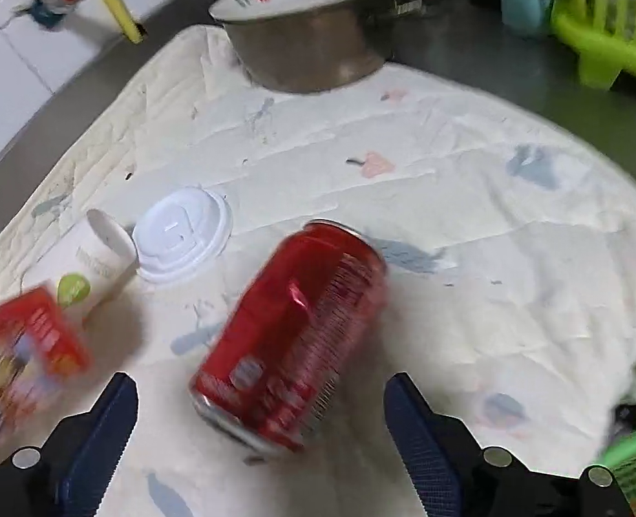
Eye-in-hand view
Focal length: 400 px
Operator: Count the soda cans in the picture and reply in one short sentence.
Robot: There is one soda can.
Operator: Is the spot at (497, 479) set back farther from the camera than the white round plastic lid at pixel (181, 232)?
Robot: no
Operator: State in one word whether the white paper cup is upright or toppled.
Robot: Toppled
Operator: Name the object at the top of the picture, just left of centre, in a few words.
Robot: A metal pot
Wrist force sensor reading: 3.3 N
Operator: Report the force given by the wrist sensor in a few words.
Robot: 3.3 N
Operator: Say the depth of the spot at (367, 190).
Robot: The depth is 11.0 inches.
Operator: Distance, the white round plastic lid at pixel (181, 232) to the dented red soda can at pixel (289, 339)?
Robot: That's roughly 6.7 inches.
